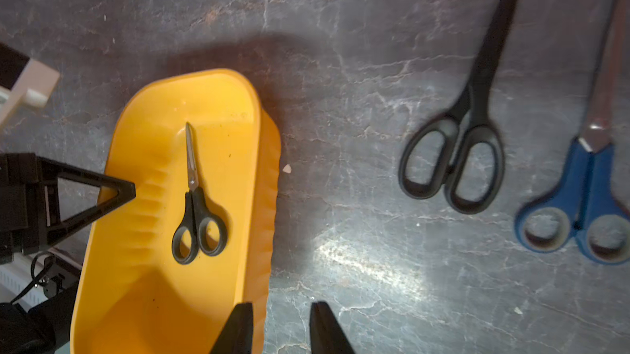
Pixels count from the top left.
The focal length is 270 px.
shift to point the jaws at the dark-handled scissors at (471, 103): 14.8 cm right, 3.9 cm up.
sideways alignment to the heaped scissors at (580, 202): 21.3 cm right.
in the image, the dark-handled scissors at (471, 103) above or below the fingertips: Above.
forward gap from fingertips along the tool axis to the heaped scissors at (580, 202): 9.9 cm.
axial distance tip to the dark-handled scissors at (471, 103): 14.4 cm.
